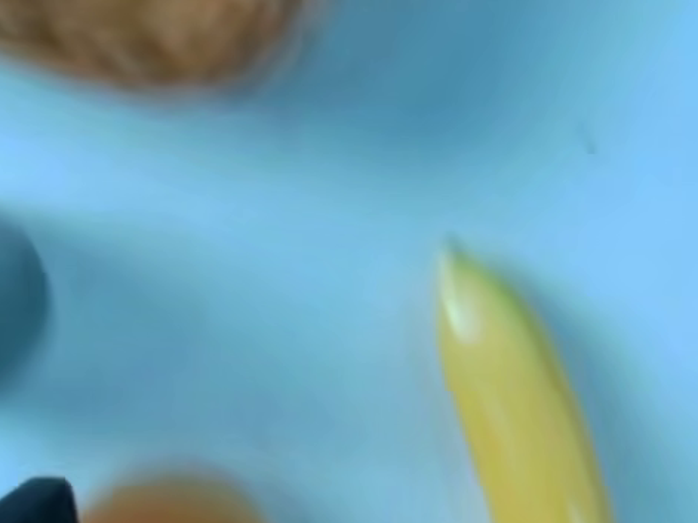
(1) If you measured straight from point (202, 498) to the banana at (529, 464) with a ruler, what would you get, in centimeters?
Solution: 10.3 centimeters
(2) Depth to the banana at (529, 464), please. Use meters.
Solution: 0.274 meters
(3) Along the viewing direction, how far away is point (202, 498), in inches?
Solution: 11.4 inches
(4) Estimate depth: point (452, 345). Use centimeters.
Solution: 27.8 centimeters
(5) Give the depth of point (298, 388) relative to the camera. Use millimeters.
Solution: 298 millimeters
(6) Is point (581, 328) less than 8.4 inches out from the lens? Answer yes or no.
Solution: no
